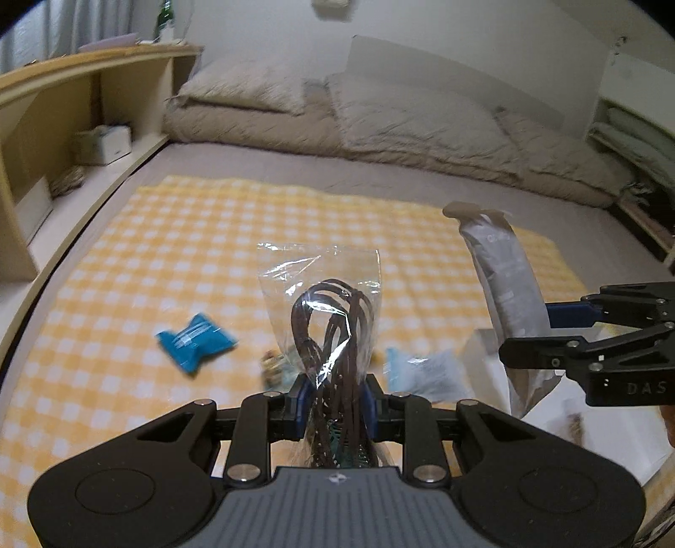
Prompt: The yellow checked cloth at <159, 235>: how much farther than pixel <398, 379>?
A: 11 cm
B: 5 cm
C: 22 cm
Response: A

Prompt: Of pixel <244, 156> and the pale blue packet at <422, 370>, which sits deeper in the scene?
A: the pale blue packet at <422, 370>
B: pixel <244, 156>
Response: B

Prompt: Depth to the blue pouch at <195, 342>, please.
A: 14 cm
B: 30 cm
Response: B

Prompt: what depth is pixel <240, 255> at
A: 78 cm
B: 45 cm
Response: B

Prompt: What's the depth to pixel <226, 168>?
A: 123 cm
B: 67 cm
Response: B

Prompt: Which of pixel <164, 116> or pixel <551, 477> is the shorter distance from the camera?
A: pixel <551, 477>
B: pixel <164, 116>
Response: A

Prompt: Depth reading at pixel <501, 139>?
A: 157 cm
B: 95 cm
C: 34 cm
D: 57 cm
Response: B

Prompt: Could you work out the distance between pixel <240, 255> and the pale blue packet at <422, 370>?
A: 59 cm
B: 30 cm
Response: B

